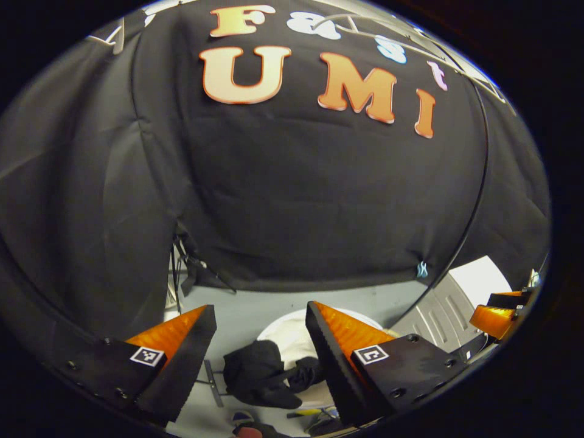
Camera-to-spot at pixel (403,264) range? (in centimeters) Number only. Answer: 128.7
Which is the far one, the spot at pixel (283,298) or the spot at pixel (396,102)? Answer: spot at pixel (283,298)
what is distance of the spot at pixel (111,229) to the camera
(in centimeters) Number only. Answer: 47.1
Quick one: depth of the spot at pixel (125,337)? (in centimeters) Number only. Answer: 45.9
